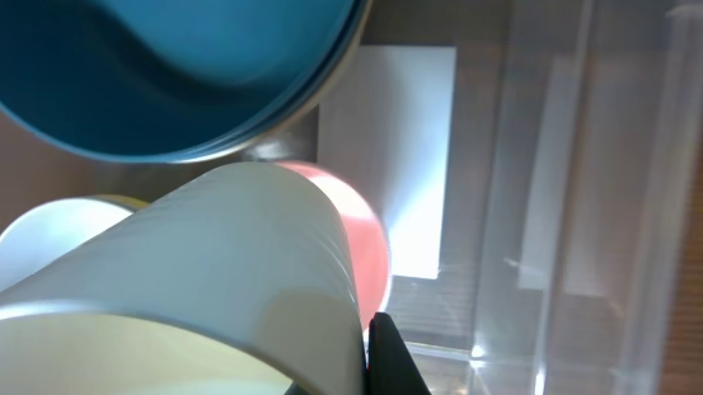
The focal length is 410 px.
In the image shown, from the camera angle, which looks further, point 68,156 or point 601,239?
point 68,156

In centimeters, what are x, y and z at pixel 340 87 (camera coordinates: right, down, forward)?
(-0.6, -6.0, 22.5)

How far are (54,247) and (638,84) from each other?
0.301 m

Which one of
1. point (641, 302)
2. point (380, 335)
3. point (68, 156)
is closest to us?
point (380, 335)

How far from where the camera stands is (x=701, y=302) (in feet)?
0.690

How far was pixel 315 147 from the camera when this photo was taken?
23.2 cm

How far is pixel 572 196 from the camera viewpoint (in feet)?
0.705

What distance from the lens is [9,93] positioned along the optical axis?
15.3 cm

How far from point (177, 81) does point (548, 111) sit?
187 millimetres

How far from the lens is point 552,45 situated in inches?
8.26

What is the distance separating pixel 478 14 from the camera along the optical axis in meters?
0.213

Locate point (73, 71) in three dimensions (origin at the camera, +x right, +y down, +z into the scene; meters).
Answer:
(-0.119, -0.054, 0.176)

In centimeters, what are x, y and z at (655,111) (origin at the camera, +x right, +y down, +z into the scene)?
(15.4, -4.4, 20.5)

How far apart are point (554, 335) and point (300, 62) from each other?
0.640 feet

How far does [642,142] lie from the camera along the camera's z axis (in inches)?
8.17

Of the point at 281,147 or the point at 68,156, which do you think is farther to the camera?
the point at 68,156

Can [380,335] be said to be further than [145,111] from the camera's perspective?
No

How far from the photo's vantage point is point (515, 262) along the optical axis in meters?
0.222

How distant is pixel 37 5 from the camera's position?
0.565ft

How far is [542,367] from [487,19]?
0.624 feet

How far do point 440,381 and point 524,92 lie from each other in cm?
16.7

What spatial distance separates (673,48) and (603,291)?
128 mm

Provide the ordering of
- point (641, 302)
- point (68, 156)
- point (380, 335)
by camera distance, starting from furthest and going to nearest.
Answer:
1. point (68, 156)
2. point (641, 302)
3. point (380, 335)
